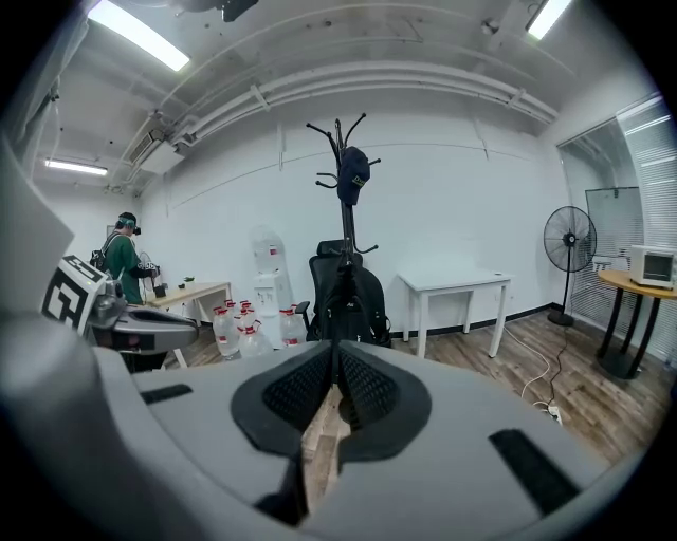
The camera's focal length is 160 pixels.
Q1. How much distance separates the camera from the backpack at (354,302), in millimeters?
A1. 668

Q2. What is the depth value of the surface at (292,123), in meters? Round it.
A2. 1.56

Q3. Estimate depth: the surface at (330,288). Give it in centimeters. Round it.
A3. 66

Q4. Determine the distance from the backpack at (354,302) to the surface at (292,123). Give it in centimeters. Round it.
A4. 223

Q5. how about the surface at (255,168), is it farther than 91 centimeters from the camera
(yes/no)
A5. yes

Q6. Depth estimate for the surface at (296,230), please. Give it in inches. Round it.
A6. 66

